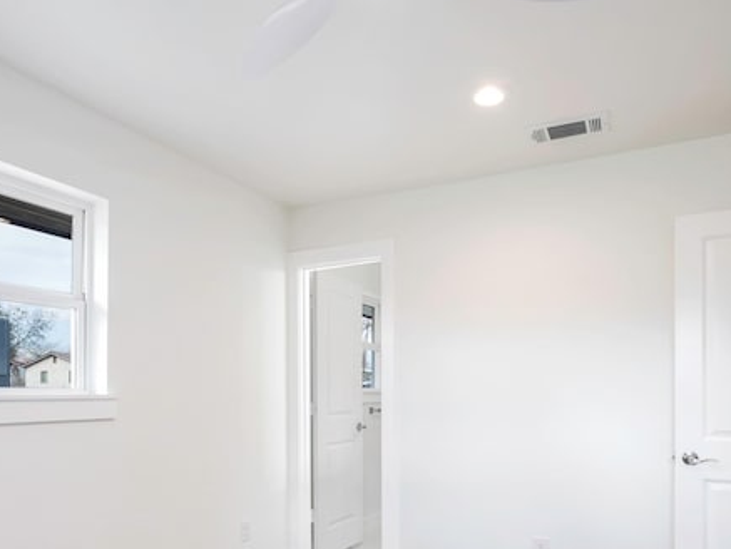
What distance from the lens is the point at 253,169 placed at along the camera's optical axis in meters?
3.50

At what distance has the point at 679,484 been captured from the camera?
2.80m

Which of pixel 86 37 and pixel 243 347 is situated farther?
pixel 243 347

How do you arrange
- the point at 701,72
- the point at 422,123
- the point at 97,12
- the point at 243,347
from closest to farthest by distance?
the point at 97,12 < the point at 701,72 < the point at 422,123 < the point at 243,347

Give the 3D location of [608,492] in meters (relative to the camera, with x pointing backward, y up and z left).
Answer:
(-3.06, -1.14, -1.27)

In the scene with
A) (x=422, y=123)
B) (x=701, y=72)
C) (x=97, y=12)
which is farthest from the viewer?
(x=422, y=123)

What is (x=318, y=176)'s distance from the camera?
3.61 metres

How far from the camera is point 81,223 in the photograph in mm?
2804

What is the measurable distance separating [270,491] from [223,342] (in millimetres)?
1069

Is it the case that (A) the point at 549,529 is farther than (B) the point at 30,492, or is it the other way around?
(A) the point at 549,529

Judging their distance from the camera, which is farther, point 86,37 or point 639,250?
point 639,250

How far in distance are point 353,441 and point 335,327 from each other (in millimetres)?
963

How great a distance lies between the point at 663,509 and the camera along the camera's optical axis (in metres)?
2.92

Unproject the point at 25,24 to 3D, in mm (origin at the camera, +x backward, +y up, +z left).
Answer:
(-2083, 854, 1165)

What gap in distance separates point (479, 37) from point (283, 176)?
1.72m

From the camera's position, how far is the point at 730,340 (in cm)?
279

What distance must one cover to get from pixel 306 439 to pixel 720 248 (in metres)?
2.73

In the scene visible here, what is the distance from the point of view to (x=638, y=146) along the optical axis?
3.15m

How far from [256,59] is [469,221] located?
2.19 metres

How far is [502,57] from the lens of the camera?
2.30m

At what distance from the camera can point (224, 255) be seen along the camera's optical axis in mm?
3565

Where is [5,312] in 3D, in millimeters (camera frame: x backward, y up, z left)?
(-2420, -156, 1469)

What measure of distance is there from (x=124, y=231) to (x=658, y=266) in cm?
268
